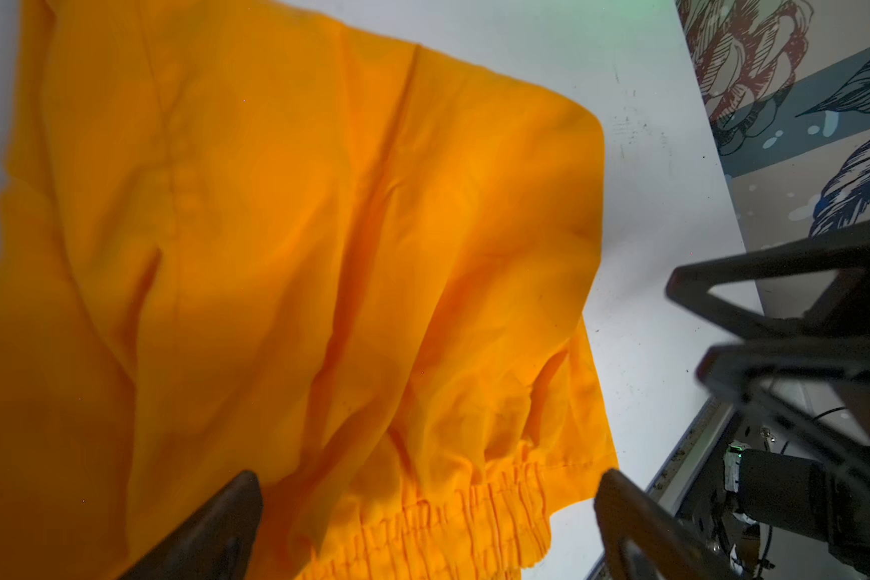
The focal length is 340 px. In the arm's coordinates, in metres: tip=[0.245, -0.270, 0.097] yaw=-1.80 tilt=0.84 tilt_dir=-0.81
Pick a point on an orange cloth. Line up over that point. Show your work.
Orange cloth: pixel (299, 211)
Where the gripper would land: (367, 457)
Offset right in the picture ≈ -0.030 m
Offset up in the picture ≈ 0.085 m
Picture right, in the arm's axes = (cos(yaw), sin(yaw)) = (cos(-1.80), sin(-1.80)) = (-0.227, -0.974)
Picture up, in the arm's axes = (-sin(yaw), cos(yaw)) = (0.974, -0.227)
Move = offset right × picture right + offset up × picture up = -0.030 × (-0.227, -0.974) + 0.085 × (0.974, -0.227) = (0.090, 0.010) m
Target = tip + move = (0.245, -0.270) + (0.090, 0.010) = (0.335, -0.260) m
Distance to move = √(0.090² + 0.010²) = 0.091 m
Lined up before the move (within 0.02 m)? 0.091 ≥ 0.02, so no
